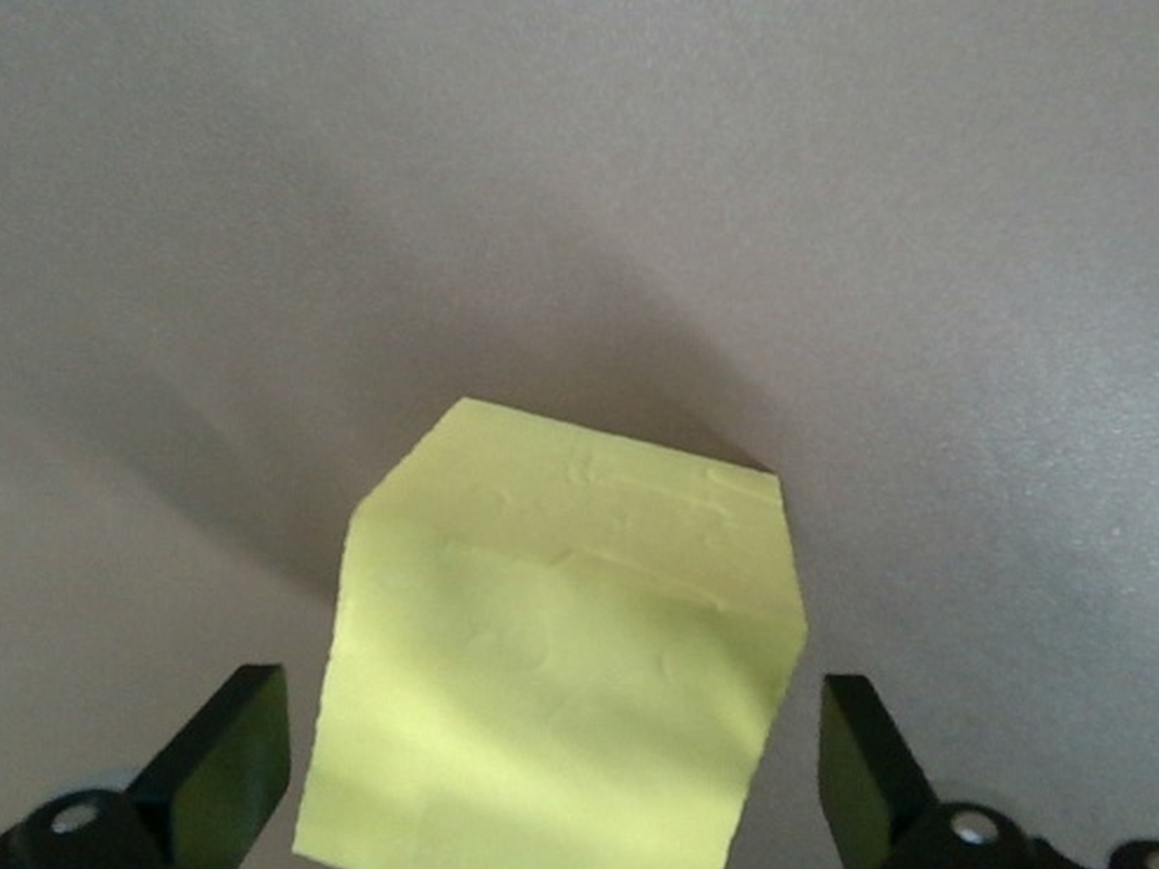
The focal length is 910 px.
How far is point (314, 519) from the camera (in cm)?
19.0
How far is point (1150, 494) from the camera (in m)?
0.173
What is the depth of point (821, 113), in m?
0.161
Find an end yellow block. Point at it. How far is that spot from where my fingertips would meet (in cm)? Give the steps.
Where the fingertips would meet: pixel (555, 719), depth ~ 16.4 cm
End yellow block: pixel (571, 629), depth ~ 12.2 cm
Ahead = object depth - fingertip depth = 12.2 - 16.4 = -4.2 cm
Right of the fingertips ~ 0.5 cm
Down from the fingertips ~ -2.8 cm
Distance = sqrt(ahead**2 + right**2 + down**2) = sqrt((-4.2)**2 + 0.5**2 + (-2.8)**2) = 5.1 cm
